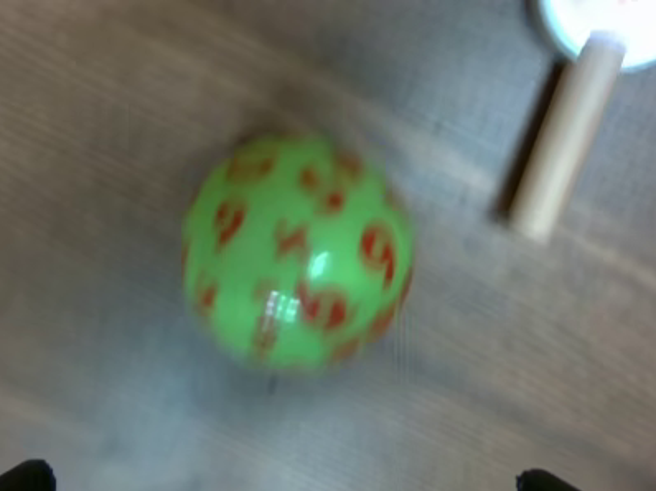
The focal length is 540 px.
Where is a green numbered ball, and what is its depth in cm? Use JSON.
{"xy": [295, 223], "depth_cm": 12.2}
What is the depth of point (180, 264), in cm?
19.3
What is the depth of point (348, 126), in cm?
17.4
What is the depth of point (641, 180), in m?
0.173
